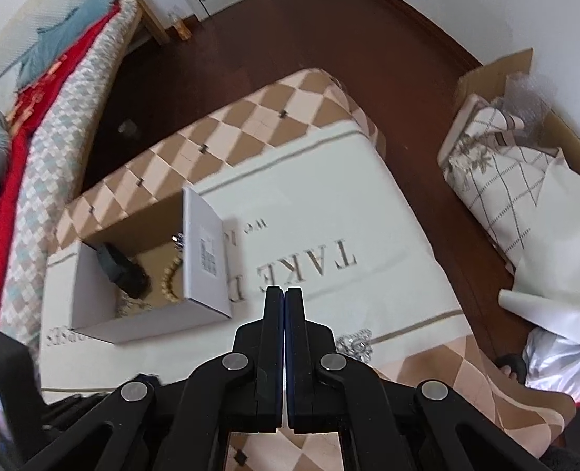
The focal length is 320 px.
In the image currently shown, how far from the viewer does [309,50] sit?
3.945 ft

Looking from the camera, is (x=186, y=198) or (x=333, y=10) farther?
(x=333, y=10)

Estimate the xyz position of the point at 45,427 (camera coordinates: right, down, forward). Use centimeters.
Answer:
(-13.5, 11.1, 11.8)

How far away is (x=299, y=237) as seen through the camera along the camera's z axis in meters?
0.33

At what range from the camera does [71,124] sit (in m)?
0.74

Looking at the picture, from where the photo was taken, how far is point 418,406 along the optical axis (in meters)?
0.07

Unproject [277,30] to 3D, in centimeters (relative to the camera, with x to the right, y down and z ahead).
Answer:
(-5.9, -100.2, 136.4)

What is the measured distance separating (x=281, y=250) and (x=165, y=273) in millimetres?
142

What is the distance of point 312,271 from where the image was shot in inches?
12.07

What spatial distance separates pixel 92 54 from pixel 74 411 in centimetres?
127.0

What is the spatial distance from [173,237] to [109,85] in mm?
979

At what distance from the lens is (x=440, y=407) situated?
6.2 centimetres

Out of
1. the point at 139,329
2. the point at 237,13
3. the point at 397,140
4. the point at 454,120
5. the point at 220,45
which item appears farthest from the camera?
the point at 237,13

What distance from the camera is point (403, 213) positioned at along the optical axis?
30.1cm

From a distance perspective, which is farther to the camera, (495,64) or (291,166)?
(495,64)

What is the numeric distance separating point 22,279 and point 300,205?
1.920ft

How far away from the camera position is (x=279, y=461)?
238 mm

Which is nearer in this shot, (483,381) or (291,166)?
(483,381)

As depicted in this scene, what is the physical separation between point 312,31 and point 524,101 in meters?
1.06

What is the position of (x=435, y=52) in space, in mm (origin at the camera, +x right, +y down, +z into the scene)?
(541, -662, 970)

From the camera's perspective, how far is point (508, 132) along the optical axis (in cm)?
53.8

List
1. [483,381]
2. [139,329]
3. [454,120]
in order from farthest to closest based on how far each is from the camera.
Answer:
[454,120]
[139,329]
[483,381]

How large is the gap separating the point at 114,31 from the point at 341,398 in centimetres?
157.5
